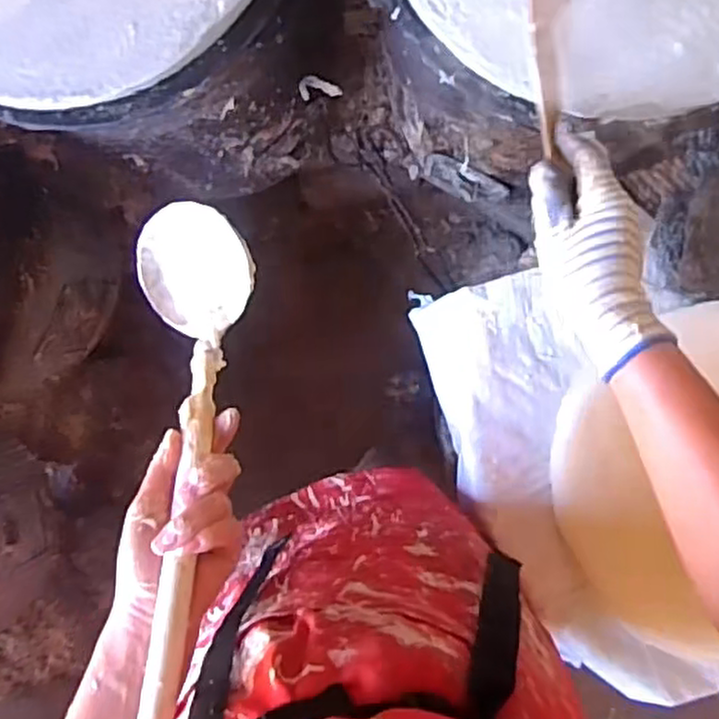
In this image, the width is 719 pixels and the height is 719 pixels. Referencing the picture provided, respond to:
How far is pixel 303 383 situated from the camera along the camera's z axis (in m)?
1.431

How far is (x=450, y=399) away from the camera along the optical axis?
819mm

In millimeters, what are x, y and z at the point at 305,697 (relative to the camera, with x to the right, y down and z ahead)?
(-34, 213, 451)

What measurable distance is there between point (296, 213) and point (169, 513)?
927 mm

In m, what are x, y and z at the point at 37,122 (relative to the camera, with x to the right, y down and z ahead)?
(-0.264, -0.194, 0.586)

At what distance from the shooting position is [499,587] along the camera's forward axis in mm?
608

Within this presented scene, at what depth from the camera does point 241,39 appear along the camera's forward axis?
577 mm

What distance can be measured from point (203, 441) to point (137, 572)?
3.59 inches

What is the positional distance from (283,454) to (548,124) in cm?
103.2

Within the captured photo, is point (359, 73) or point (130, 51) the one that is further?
point (359, 73)

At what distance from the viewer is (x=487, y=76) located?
55.2cm

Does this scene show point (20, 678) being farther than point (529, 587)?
Yes

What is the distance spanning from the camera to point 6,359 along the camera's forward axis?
82.9 centimetres

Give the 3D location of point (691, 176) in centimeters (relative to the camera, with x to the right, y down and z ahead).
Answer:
(33.4, -18.4, 74.3)

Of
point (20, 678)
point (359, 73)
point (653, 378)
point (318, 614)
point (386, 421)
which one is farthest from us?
point (386, 421)

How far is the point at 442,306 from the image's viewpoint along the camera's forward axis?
2.689ft

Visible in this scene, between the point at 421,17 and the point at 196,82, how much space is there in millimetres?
185

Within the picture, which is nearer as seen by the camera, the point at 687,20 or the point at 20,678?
the point at 687,20

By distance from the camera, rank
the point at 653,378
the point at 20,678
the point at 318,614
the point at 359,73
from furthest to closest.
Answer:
1. the point at 20,678
2. the point at 359,73
3. the point at 318,614
4. the point at 653,378

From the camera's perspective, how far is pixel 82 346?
100.5cm

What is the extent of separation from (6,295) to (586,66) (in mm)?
609

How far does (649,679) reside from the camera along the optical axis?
2.614ft

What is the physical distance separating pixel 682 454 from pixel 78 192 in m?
0.822
